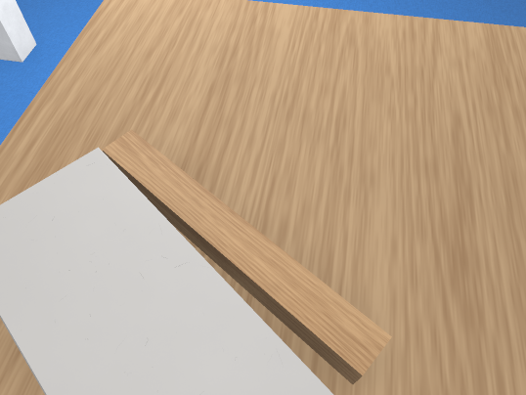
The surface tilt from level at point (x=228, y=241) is 0 deg.
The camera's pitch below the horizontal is 55 deg.
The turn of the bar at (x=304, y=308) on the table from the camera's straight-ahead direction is 50 deg.
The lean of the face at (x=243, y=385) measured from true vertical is 90 deg.
